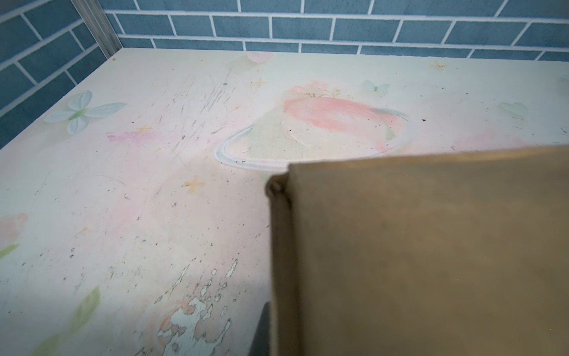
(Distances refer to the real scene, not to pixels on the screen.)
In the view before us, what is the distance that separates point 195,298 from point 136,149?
0.211 metres

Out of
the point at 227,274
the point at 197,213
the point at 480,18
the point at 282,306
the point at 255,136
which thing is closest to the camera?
the point at 282,306

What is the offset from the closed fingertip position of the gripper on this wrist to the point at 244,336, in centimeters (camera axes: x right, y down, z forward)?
(-2.4, 5.1, 5.9)

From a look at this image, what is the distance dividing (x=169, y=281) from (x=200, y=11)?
19.35 inches

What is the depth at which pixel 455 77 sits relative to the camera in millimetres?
348

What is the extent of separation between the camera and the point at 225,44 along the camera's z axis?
1.491 ft

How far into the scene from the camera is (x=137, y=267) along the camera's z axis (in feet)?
0.606

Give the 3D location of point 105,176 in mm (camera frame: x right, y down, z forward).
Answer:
(-212, -21, 247)

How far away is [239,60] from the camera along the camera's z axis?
401mm

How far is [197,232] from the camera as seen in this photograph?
0.662ft

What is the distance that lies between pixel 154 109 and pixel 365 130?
32.7 centimetres

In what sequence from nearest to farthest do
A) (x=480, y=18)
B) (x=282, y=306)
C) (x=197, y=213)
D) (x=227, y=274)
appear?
(x=282, y=306), (x=227, y=274), (x=197, y=213), (x=480, y=18)

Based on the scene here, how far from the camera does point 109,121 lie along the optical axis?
0.307m

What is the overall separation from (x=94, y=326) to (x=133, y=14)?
0.561m

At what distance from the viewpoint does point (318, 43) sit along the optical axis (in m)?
0.429

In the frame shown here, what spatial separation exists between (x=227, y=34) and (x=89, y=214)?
42.4 centimetres

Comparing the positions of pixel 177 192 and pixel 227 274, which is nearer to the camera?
pixel 227 274

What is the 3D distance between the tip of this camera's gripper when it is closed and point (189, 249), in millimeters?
129

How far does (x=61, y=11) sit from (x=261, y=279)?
605mm

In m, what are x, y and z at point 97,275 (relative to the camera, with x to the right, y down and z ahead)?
(-0.164, 0.068, 0.182)

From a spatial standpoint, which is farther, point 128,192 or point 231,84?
point 231,84

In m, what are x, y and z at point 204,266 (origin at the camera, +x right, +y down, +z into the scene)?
(-0.066, 0.062, 0.183)

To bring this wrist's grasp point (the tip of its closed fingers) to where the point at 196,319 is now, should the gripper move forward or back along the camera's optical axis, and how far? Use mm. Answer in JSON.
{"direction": "forward", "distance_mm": 66}

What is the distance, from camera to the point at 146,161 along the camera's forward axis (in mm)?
257

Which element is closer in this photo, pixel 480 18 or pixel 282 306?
pixel 282 306

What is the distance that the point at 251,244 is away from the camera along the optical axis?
0.632 feet

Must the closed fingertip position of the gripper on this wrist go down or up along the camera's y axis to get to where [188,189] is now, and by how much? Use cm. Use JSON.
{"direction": "up", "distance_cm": 5.7}
